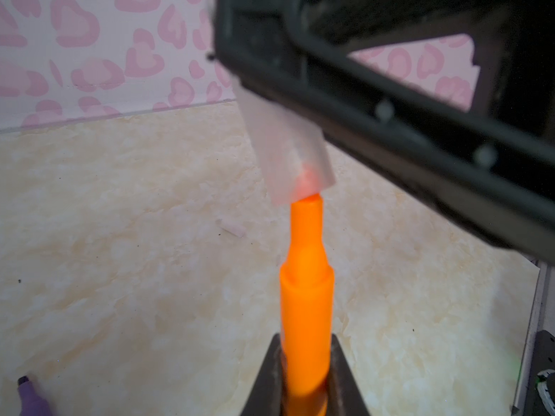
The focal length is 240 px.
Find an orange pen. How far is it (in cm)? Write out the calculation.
Position in the image: (301, 409)
Opposite edges: (281, 309), (332, 309)
Size in pixels = 332 − 281 = 51 px
Actual size ≈ 1.4 cm
Depth = focal length × actual size ÷ size in pixels = 240 × 1.4 ÷ 51 = 6.6 cm
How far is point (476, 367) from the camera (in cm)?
31.8
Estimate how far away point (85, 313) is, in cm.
24.1
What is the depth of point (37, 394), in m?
0.19
